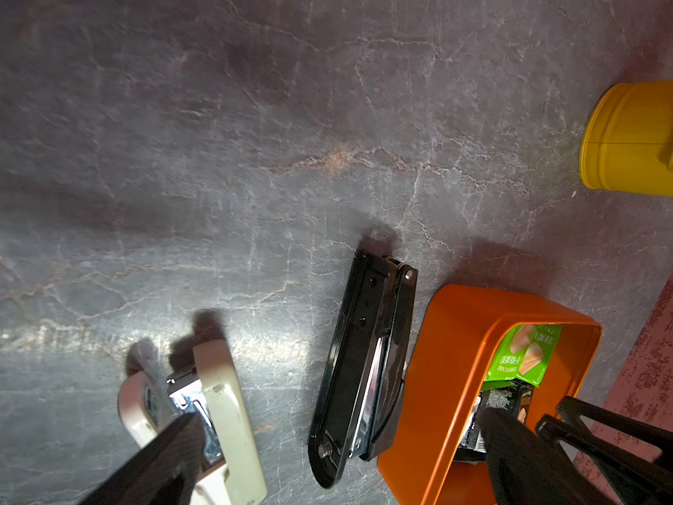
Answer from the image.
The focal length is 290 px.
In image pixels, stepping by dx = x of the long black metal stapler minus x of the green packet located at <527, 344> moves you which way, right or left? Left
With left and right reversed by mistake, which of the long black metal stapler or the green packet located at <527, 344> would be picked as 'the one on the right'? The long black metal stapler
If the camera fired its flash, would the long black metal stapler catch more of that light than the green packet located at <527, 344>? Yes
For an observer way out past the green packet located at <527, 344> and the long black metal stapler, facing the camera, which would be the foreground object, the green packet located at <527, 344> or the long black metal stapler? The green packet
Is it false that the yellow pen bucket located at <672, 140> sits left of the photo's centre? Yes
